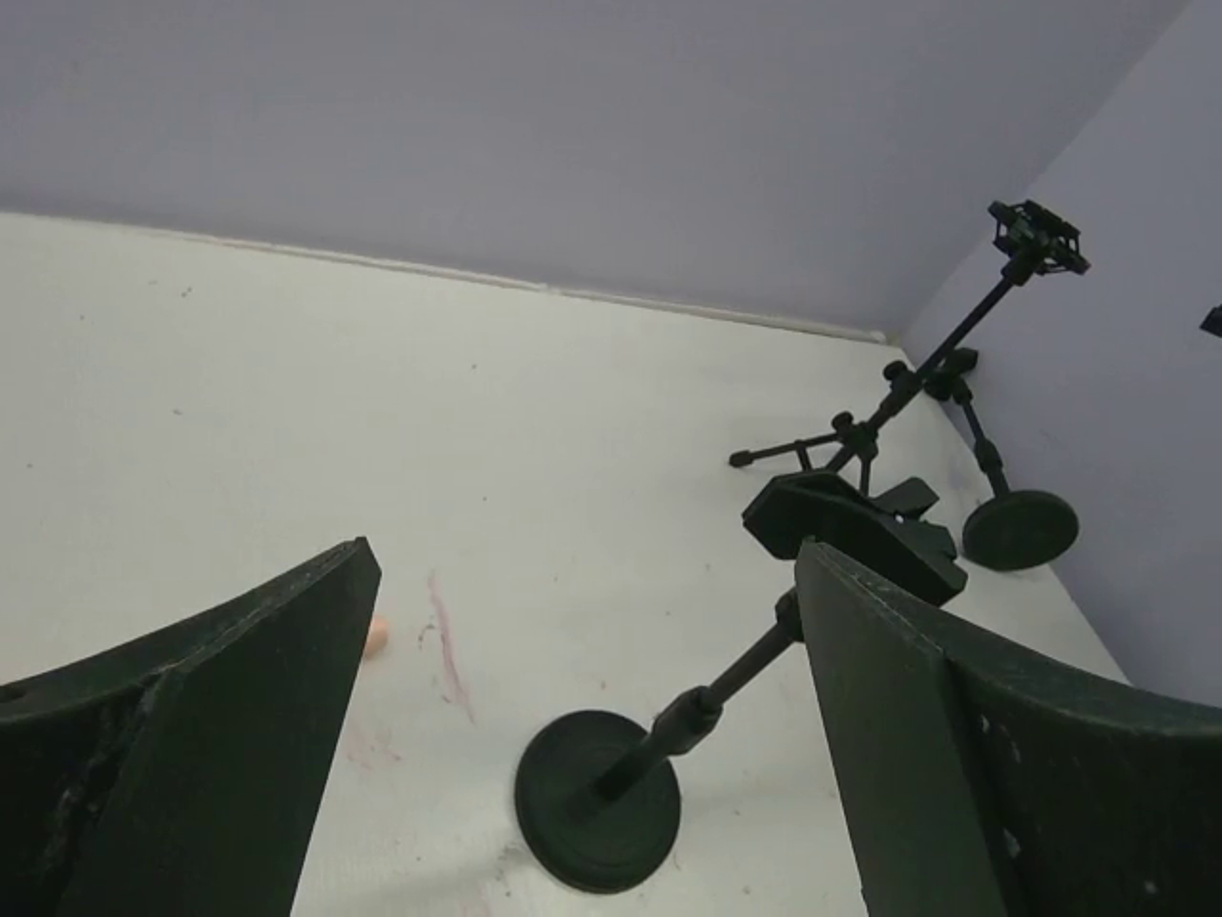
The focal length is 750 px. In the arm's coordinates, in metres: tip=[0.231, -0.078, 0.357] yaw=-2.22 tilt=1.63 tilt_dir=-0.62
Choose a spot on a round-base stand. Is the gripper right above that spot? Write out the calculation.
Round-base stand: at (598, 797)
Going straight down, the gripper lands: below the image
Offset right in the image ≈ 0.136 m
Offset up in the image ≈ 0.083 m
Image right, in the arm's axes = (cos(yaw), sin(yaw)) = (cos(-2.22), sin(-2.22)) = (-0.605, -0.797)
Image up, in the arm's axes = (-sin(yaw), cos(yaw)) = (0.797, -0.605)
Move = offset right × image right + offset up × image up = 0.136 × (-0.605, -0.797) + 0.083 × (0.797, -0.605) = (-0.016, -0.159) m
Target = tip + move = (0.231, -0.078) + (-0.016, -0.159) = (0.215, -0.237) m
Distance to move = √((-0.016)² + (-0.159)²) = 0.160 m
Lined up (within 0.02 m)? 0.160 ≥ 0.02, so no
